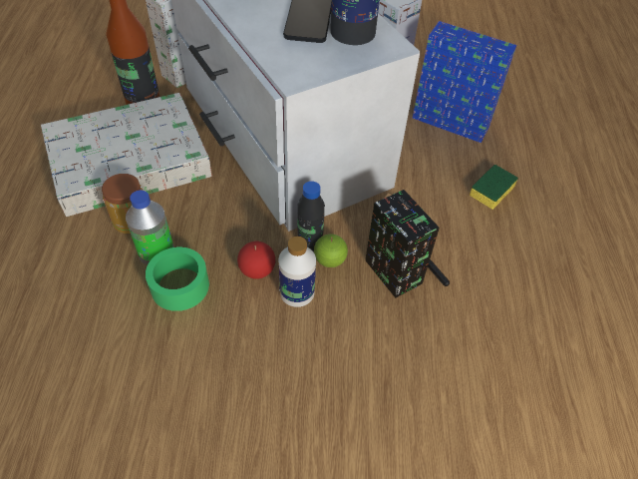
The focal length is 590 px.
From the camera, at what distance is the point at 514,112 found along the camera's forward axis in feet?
4.467

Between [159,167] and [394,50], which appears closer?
[394,50]

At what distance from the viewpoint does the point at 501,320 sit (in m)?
1.015

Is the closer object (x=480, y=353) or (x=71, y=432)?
(x=71, y=432)

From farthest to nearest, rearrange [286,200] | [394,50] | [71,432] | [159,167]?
[159,167] > [286,200] > [394,50] > [71,432]

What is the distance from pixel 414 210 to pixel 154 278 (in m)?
0.447

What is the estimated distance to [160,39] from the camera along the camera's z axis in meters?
1.297

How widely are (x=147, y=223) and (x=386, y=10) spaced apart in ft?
2.254

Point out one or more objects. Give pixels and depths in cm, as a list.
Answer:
- bottle (148,227): 98.2 cm
- box (462,80): 120.4 cm
- sponge (493,186): 117.4 cm

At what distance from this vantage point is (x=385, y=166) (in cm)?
113.2

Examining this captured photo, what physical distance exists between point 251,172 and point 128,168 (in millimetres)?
236

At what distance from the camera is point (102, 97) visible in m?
1.347

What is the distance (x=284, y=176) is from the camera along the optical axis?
1.039 m

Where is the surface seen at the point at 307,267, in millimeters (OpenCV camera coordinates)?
(-18, 46, 945)

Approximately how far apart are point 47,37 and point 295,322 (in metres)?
1.028

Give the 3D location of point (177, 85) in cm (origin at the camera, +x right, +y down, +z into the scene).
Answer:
(-32.7, -35.8, 137.1)

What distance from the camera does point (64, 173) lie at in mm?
1122

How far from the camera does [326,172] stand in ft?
3.448
